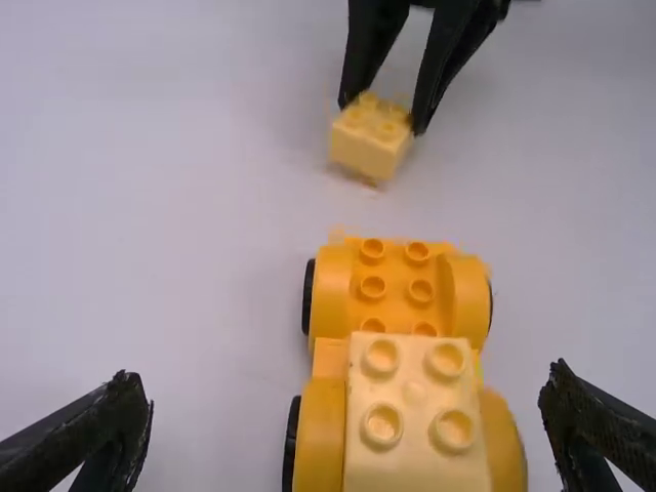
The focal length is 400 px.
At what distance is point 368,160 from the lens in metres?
0.186

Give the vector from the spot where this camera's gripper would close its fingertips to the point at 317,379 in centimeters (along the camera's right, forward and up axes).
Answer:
(-0.6, 1.6, -0.2)

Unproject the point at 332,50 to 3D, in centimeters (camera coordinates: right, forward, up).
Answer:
(-0.3, 28.2, 14.1)

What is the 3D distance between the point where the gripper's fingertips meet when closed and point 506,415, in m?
0.044

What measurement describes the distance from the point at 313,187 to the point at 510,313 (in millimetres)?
105

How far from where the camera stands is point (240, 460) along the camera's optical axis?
12.1cm

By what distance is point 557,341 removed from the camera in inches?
5.97

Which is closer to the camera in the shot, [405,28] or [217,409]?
[217,409]

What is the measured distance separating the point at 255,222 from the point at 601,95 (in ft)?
0.812

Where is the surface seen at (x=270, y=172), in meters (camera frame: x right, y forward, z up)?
(-0.033, 0.200, 0.039)

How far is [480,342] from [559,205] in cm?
10.9

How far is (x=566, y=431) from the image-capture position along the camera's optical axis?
0.284 ft

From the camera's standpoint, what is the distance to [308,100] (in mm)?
241

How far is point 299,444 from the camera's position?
0.310ft

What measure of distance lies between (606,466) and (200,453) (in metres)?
0.106

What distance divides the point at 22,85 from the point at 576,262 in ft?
1.035

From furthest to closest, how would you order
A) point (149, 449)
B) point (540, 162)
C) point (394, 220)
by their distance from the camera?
1. point (540, 162)
2. point (394, 220)
3. point (149, 449)

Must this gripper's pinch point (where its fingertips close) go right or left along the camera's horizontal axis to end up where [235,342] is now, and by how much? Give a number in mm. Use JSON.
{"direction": "left", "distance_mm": 37}

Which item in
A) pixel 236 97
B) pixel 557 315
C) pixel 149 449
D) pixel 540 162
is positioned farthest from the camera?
pixel 236 97

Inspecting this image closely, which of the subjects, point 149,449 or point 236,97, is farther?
point 236,97

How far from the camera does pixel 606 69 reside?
0.288 m

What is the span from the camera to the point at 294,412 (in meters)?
0.106

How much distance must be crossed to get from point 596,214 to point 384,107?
11.7 centimetres

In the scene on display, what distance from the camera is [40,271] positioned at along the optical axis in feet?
0.517

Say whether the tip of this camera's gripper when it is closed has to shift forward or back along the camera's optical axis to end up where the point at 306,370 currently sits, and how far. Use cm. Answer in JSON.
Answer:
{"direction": "forward", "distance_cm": 4.5}

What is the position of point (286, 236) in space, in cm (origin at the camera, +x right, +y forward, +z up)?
(-2.2, 17.6, 0.6)

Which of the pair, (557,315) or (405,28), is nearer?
(557,315)
